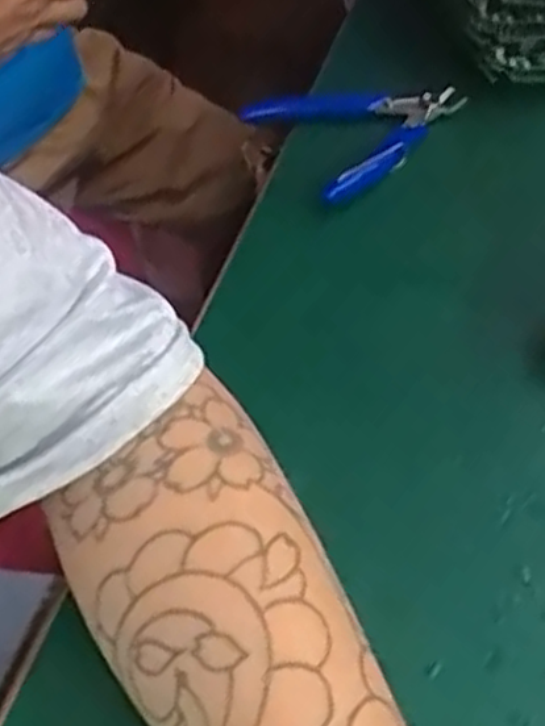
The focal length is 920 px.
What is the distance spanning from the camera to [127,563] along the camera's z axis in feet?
0.903

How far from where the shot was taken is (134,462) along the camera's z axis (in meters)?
0.285

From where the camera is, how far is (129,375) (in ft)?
0.961

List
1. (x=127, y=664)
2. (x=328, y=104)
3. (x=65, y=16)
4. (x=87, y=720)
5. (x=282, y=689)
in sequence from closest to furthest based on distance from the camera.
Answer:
(x=282, y=689), (x=127, y=664), (x=87, y=720), (x=328, y=104), (x=65, y=16)

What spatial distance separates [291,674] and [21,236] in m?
0.145

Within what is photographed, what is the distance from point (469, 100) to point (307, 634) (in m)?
0.364

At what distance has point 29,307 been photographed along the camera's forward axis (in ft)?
0.896

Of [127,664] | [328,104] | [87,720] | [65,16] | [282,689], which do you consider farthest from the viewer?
[65,16]

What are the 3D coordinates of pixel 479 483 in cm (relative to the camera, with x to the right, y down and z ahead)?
(8.1, 4.7, 36.2)

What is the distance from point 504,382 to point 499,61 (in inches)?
9.07

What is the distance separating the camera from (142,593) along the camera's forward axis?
0.270 meters

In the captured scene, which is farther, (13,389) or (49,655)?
(49,655)

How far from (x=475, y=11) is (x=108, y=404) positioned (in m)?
0.381

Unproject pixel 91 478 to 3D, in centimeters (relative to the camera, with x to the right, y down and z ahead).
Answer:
(-5.5, 3.4, 28.8)

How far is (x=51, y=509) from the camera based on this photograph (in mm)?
300

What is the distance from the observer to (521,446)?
36.7 centimetres

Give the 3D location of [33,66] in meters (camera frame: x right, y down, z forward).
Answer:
(-0.216, -0.269, 0.824)

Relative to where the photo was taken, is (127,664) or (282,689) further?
(127,664)

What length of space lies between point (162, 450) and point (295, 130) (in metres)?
0.291

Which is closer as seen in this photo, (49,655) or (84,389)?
(84,389)

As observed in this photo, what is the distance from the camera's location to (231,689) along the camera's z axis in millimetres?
251

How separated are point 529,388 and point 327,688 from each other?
0.600 feet

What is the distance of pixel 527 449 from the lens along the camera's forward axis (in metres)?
0.366
